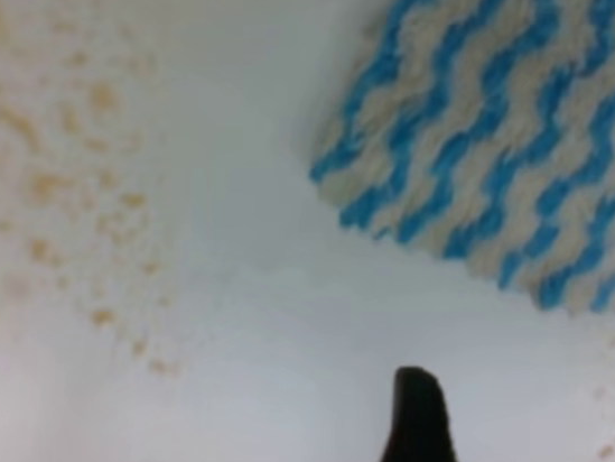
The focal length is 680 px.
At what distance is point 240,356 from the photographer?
0.662 ft

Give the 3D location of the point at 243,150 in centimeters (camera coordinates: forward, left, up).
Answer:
(17.7, 1.7, 2.1)

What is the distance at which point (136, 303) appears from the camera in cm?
19.1

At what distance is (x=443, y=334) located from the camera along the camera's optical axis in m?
0.20

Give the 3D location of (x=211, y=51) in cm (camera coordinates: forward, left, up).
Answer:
(16.6, 2.3, 4.3)

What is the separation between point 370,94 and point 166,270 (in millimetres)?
73

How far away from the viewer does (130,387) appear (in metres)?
0.20

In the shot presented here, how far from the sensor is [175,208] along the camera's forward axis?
18.1 centimetres

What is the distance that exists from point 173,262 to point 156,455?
0.07m

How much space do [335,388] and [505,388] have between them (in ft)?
0.17

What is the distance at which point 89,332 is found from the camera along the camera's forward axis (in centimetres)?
19.4

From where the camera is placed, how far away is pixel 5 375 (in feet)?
0.65

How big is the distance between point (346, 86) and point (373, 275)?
54 mm

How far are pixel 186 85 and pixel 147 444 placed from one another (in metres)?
0.11

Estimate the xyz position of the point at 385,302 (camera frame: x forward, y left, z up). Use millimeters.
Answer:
(197, -23, -21)

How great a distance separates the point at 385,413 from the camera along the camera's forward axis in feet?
0.70

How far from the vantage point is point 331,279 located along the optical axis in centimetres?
19.3
